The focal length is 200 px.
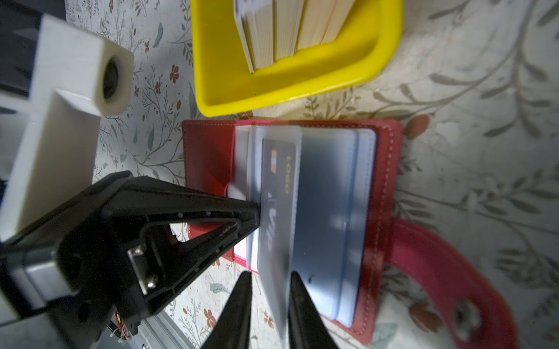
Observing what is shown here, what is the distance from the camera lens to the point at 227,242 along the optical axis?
0.126 m

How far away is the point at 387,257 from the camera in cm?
9.0

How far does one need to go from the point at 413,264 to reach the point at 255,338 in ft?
0.443

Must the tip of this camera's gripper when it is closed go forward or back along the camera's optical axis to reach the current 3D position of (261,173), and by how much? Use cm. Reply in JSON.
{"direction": "forward", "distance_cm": 3.2}

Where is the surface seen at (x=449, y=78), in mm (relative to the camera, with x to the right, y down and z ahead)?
(71, -34, 77)

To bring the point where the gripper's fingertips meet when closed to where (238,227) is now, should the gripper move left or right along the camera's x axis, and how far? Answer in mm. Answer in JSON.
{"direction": "left", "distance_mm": 19}

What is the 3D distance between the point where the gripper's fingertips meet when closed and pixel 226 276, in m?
0.092

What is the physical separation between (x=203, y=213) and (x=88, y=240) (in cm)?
5.0

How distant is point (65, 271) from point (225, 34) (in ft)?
0.414

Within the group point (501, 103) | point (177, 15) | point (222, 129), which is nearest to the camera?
point (501, 103)

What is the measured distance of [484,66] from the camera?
0.234 feet

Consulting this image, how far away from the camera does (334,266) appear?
0.103 metres

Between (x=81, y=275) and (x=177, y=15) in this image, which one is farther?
(x=177, y=15)

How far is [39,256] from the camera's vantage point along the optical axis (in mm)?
66

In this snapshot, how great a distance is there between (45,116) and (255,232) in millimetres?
118

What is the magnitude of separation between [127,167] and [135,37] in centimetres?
16.3

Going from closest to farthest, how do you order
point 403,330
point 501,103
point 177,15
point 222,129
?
1. point 501,103
2. point 403,330
3. point 222,129
4. point 177,15

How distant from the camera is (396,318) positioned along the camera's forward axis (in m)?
0.096

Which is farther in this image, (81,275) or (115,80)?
(115,80)

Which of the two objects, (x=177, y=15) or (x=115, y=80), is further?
(x=177, y=15)

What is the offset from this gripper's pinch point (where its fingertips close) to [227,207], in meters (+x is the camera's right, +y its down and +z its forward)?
(-0.025, -0.030, 0.023)

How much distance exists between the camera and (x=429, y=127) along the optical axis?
0.269ft

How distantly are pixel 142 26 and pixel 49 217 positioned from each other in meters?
0.226

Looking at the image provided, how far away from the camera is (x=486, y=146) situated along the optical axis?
0.073 metres

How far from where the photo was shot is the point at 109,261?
96mm

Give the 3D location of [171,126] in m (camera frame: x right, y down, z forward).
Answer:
(-0.102, -0.043, 0.204)

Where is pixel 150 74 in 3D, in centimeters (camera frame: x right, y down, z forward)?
(-13.6, -10.3, 22.3)
